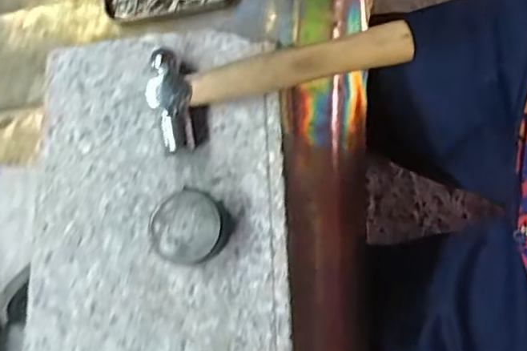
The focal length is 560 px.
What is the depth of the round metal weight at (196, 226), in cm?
29.6
